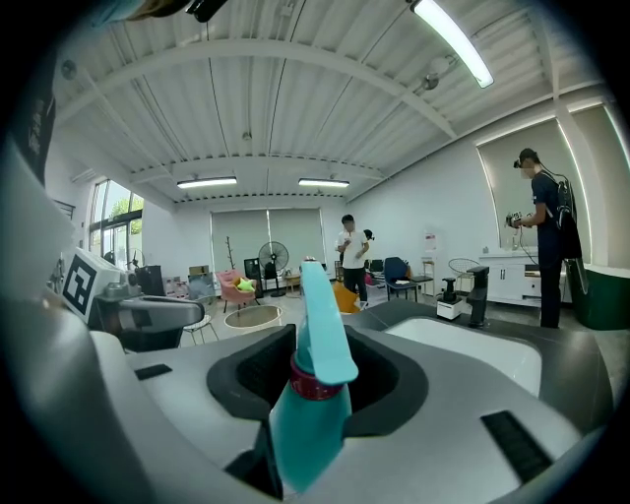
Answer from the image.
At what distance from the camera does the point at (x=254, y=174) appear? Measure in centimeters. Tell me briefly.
The distance between the lens and the point at (x=254, y=174) is 300.4 cm.
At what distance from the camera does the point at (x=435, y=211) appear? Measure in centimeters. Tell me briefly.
The distance between the lens and the point at (x=435, y=211) is 241.9 cm.
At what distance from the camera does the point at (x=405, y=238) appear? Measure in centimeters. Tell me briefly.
The distance between the lens and the point at (x=405, y=238) is 320.1 cm.
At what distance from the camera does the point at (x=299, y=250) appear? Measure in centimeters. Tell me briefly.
The distance between the lens and the point at (x=299, y=250) is 469.8 cm.
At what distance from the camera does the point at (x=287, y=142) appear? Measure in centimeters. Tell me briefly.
The distance between the lens and the point at (x=287, y=142) is 213.2 cm.
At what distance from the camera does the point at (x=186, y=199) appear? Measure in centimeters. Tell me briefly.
The distance between the lens and the point at (x=186, y=199) is 336.4 cm.
